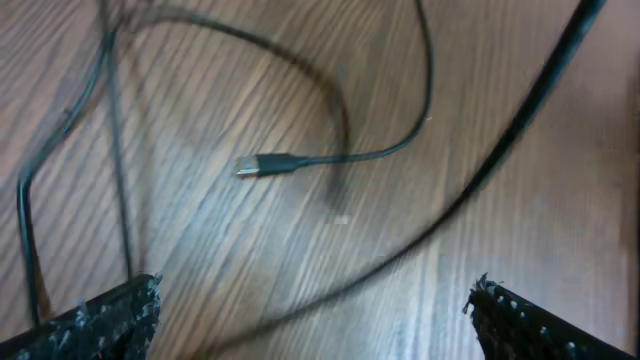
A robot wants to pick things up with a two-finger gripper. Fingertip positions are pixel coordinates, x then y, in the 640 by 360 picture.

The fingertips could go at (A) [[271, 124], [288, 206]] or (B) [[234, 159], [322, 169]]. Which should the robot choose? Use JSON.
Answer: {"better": "A", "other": "slips"}

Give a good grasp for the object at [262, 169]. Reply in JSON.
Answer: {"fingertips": [[275, 134], [282, 196]]}

